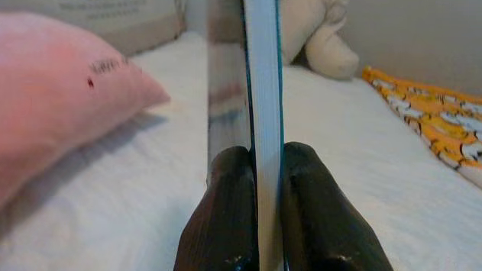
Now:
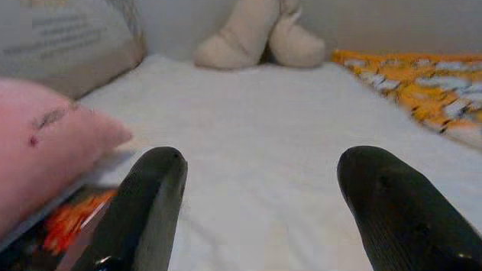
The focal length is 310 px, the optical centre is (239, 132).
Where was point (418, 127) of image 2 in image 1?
[435, 160]
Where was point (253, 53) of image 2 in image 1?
[288, 52]
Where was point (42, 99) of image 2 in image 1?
[102, 48]
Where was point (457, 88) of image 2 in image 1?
[478, 131]
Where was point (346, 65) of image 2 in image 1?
[375, 84]
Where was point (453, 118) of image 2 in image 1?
[469, 158]
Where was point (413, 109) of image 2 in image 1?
[432, 141]
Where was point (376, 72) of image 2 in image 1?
[403, 98]
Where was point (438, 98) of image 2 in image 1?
[459, 137]
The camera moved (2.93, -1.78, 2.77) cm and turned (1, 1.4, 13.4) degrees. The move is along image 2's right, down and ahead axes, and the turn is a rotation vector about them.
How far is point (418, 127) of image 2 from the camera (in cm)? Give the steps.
In image 1: (435, 160)
Lens distortion: small
Without the rotation = (435, 160) rotated by (-1, -1.4, -13.4) degrees = (426, 120)
Disparity in x = 426 − 418 = 8 px, too small to triangulate
Depth ≈ 61.0 cm
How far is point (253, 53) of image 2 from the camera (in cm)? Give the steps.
In image 1: (288, 52)
Lens distortion: small
Without the rotation = (288, 52) rotated by (-1, -1.4, -13.4) degrees = (261, 50)
Disparity in x = 261 − 253 = 8 px, too small to triangulate
Depth ≈ 106.9 cm
